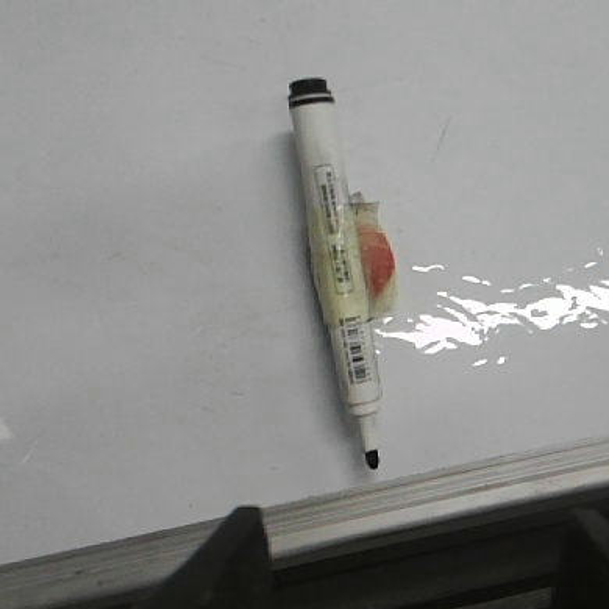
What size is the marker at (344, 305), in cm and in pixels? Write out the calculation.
Real size ≈ 13.4 cm
Edges: (304, 80), (373, 468)
Size in the image = sqrt((373 - 304)^2 + (468 - 80)^2) = 394 px
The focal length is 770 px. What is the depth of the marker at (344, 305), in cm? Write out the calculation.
Distance from the camera = focal length * real size / size in the image = 770 * 13.4 / 394 = 26.2 cm
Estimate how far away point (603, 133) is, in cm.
29.1
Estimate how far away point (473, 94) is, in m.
0.28
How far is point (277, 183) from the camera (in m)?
0.28
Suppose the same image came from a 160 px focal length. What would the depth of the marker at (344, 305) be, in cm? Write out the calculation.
Distance from the camera = focal length * real size / size in the image = 160 * 13.4 / 394 = 5.4 cm
